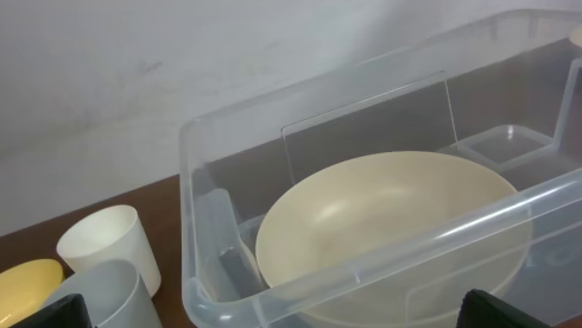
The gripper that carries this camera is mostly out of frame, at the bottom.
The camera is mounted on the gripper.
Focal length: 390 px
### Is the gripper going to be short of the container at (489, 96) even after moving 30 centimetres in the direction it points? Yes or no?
Yes.

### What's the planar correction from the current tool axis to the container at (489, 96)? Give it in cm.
24.4 centimetres right and 4.0 centimetres down.

